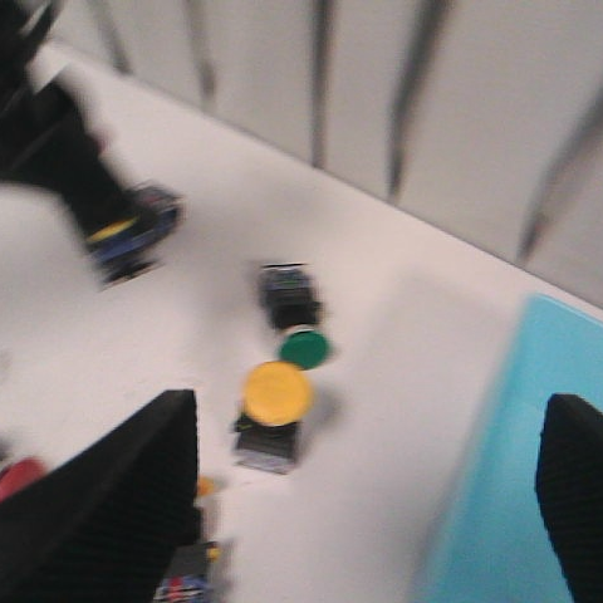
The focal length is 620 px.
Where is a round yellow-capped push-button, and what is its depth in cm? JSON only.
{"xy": [278, 392], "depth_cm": 34.3}
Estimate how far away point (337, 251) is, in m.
0.530
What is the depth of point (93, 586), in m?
0.075
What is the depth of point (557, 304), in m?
0.400
